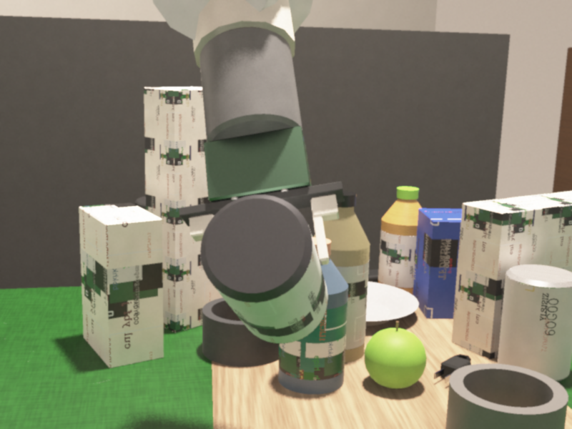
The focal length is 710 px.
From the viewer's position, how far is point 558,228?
81.9cm

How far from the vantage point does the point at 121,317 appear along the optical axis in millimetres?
749

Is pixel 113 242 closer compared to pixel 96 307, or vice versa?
pixel 113 242

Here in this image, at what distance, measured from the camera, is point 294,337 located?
49.5cm

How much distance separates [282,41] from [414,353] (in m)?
0.35

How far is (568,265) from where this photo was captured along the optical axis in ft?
2.77

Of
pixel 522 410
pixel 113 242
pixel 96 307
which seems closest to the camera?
pixel 522 410

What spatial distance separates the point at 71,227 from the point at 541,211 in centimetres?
83.3

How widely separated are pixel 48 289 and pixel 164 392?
0.38 meters

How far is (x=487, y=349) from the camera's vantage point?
0.80 metres

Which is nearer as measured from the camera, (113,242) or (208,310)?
(113,242)

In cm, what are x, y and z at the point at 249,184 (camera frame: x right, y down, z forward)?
(-2.5, -2.0, 47.7)

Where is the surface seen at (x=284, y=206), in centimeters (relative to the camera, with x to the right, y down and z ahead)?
(-0.1, -0.5, 41.7)

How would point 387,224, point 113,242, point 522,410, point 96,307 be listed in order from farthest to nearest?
point 387,224 → point 96,307 → point 113,242 → point 522,410

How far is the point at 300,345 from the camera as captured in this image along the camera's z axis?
0.70 meters

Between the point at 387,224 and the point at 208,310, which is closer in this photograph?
the point at 208,310

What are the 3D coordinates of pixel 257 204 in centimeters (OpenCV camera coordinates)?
(-1.7, -0.6, 42.0)

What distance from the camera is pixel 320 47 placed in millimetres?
1307

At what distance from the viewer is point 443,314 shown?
0.93m

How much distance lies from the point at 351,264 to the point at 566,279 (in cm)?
22.0

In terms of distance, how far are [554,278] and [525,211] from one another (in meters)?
0.09

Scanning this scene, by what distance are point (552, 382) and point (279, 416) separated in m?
0.25

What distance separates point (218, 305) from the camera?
32.38 inches
